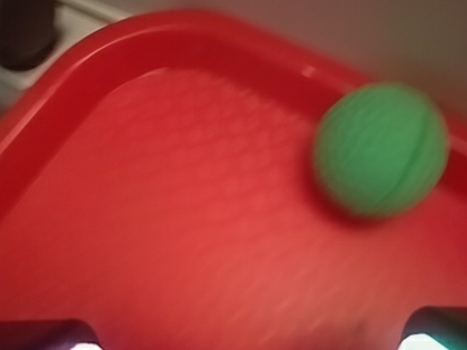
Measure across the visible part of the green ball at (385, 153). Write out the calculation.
Actual size ≈ 4.0 cm
Edge pixels: (335, 103), (426, 195)
Apparent size = sqrt((426 - 335)^2 + (195 - 103)^2) = 129 px
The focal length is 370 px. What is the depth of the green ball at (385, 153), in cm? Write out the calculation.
Distance = focal length * actual size / apparent size = 370 * 4.0 / 129 = 11.5 cm
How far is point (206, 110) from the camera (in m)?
0.15
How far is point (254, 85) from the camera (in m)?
0.15
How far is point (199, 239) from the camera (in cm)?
13.2
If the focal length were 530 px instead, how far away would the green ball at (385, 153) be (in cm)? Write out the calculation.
Distance = focal length * actual size / apparent size = 530 * 4.0 / 129 = 16.4 cm
